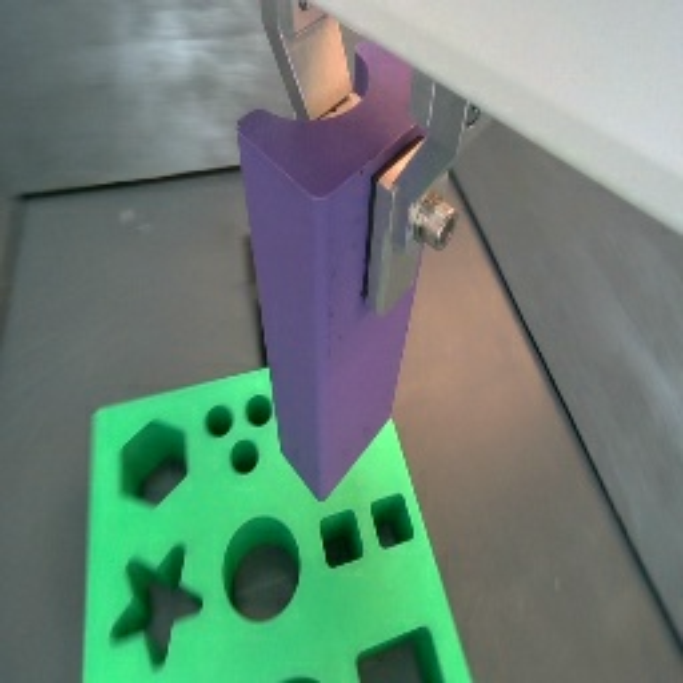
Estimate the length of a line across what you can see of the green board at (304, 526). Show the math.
Actual size ≈ 23.2 cm
Edge pixels: (92, 526), (422, 526)
Size in the image = 422 - 92 = 330 px
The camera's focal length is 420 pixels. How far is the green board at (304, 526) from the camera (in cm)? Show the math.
Depth = focal length × actual size / size in the image = 420 × 23.2 / 330 = 29.5 cm
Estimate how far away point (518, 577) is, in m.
0.340
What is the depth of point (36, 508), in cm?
33.5
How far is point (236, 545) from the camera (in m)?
0.303
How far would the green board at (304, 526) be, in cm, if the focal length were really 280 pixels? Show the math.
Depth = focal length × actual size / size in the image = 280 × 23.2 / 330 = 19.7 cm
